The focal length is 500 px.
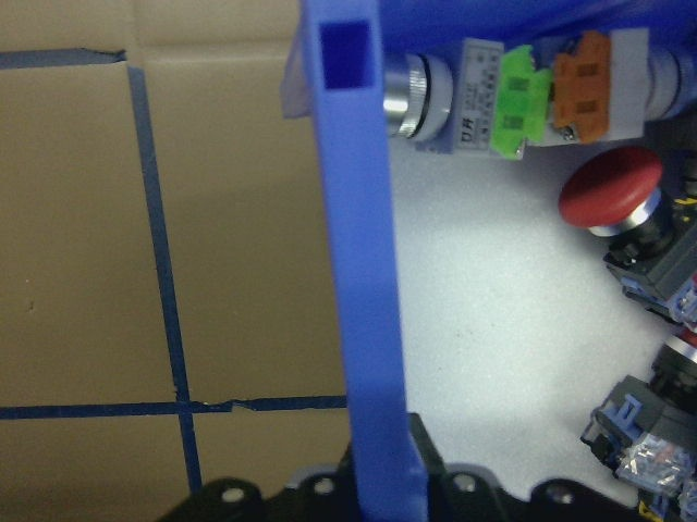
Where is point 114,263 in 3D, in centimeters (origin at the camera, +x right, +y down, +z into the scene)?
(-16.1, 0.2, 34.1)

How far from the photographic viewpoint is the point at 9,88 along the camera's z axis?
0.316m

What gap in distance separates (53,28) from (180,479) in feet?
1.054

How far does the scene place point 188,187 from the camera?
0.329m

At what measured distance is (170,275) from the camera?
345 mm

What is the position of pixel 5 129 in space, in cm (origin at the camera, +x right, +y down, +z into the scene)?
(-22.3, -8.4, 32.2)

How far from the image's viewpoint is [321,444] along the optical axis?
0.372 metres

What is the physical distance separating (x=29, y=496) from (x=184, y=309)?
0.668 ft

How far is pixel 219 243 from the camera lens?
1.104ft

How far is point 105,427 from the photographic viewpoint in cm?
37.1

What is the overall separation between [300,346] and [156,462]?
0.145m

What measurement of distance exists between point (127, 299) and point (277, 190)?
130 mm

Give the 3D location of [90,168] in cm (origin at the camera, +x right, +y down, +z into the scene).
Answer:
(-17.0, -6.0, 32.7)

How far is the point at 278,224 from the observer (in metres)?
0.333

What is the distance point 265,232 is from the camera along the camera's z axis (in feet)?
1.096

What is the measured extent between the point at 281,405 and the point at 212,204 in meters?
0.153

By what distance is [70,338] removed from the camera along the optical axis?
14.02 inches

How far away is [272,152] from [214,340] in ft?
0.450
